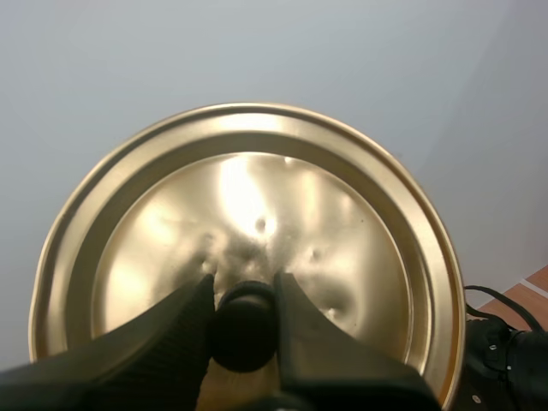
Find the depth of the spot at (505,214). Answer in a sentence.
The spot at (505,214) lies at roughly 0.587 m from the camera.

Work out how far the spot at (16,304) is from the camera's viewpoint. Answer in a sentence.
In this image, the depth of the spot at (16,304) is roughly 0.407 m.

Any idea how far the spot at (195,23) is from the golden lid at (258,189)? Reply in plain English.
Straight-line distance, the spot at (195,23) to the golden lid at (258,189): 0.301 m.

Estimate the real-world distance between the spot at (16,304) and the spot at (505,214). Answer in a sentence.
A straight line from the spot at (16,304) to the spot at (505,214) would be 0.755 m long.

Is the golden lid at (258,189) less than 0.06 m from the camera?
no

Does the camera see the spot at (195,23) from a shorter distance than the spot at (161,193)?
no

